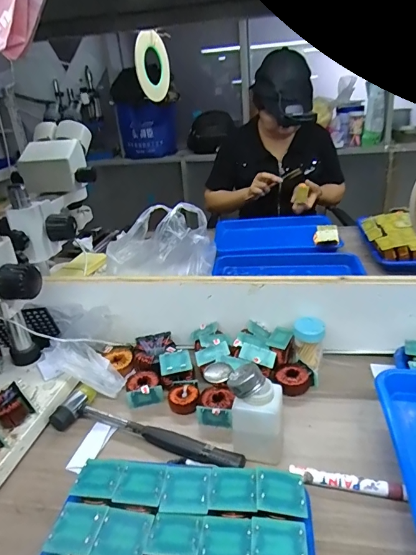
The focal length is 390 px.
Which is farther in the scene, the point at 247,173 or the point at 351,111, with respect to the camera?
the point at 351,111

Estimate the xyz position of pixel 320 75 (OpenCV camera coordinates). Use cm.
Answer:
(54.4, -97.5, 187.5)

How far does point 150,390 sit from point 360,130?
1798 millimetres

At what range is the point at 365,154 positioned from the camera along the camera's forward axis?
196.3cm

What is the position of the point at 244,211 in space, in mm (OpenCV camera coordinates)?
(142, -256, 1512)

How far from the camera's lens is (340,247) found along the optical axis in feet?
3.309

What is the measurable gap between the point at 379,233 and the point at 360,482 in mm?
678

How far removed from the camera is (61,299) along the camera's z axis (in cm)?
67.8

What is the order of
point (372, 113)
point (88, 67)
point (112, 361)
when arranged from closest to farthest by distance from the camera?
1. point (112, 361)
2. point (372, 113)
3. point (88, 67)

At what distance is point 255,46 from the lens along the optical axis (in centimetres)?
201.4

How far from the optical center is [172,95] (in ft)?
6.547

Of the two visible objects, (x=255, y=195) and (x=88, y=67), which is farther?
(x=88, y=67)

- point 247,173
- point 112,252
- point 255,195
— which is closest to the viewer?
point 112,252

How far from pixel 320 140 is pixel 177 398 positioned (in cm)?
105.2

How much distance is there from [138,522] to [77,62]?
227.6cm

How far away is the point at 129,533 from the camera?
35.3 cm

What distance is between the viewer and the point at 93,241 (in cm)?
115.9

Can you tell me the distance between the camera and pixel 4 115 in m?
1.992

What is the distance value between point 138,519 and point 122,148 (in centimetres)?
202.8

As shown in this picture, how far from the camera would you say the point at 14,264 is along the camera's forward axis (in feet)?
1.854

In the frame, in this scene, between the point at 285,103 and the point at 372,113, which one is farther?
the point at 372,113

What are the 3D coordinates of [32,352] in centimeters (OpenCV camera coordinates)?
(-28.9, 12.3, 63.9)

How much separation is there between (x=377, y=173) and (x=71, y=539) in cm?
204.4
